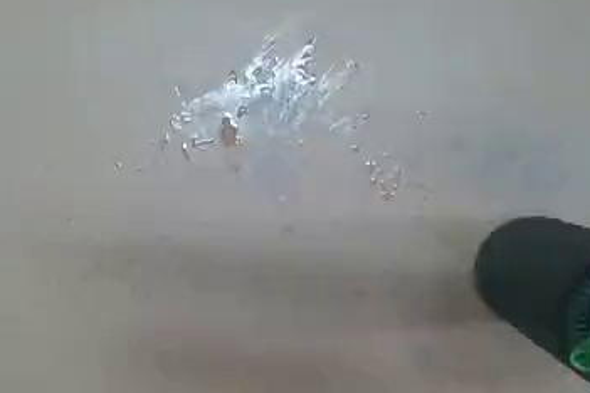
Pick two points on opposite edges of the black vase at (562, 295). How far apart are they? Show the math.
Actual span ≈ 8.9 cm
Opposite edges: (543, 349), (587, 227)
Apparent span = sqrt((587 - 543)^2 + (349 - 227)^2) = 130 px
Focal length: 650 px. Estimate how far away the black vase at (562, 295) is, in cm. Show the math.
Depth = focal length * actual span / apparent span = 650 * 8.9 / 130 = 44.5 cm
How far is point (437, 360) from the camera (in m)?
0.594
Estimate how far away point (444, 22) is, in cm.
53.3
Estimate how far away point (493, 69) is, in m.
0.541
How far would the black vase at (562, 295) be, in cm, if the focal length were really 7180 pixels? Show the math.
Depth = focal length * actual span / apparent span = 7180 * 8.9 / 130 = 491.6 cm
